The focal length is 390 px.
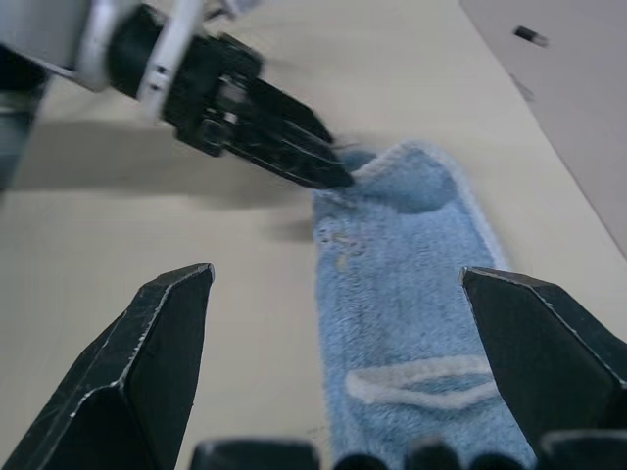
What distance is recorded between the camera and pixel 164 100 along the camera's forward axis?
18.7 cm

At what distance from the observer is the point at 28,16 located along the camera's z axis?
16.5 centimetres

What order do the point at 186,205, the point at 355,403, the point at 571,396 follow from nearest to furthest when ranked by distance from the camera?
the point at 571,396
the point at 355,403
the point at 186,205

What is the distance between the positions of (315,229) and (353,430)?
0.112 m

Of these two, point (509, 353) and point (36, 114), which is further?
point (36, 114)

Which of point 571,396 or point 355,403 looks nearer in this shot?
point 571,396

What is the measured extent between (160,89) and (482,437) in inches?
8.73

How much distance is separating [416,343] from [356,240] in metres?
0.068

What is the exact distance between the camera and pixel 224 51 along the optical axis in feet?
0.620

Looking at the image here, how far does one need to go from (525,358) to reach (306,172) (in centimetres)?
15.9

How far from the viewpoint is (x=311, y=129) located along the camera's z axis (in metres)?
0.223

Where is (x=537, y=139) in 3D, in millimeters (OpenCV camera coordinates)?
(190, -79, 317)

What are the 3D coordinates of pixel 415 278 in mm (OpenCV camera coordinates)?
(61, 25, 221)

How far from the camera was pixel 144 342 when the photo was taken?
0.063 m

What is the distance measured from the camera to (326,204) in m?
0.244

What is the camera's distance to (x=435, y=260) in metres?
0.229

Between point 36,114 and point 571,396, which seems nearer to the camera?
point 571,396

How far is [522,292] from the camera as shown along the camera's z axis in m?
0.077

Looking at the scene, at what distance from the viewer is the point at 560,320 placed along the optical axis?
2.62 inches

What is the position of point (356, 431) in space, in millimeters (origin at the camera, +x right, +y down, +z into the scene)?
(22, 90, 175)

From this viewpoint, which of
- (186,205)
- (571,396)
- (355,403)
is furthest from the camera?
(186,205)

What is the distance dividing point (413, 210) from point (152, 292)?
20.0cm

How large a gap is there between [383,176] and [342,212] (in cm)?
3.8
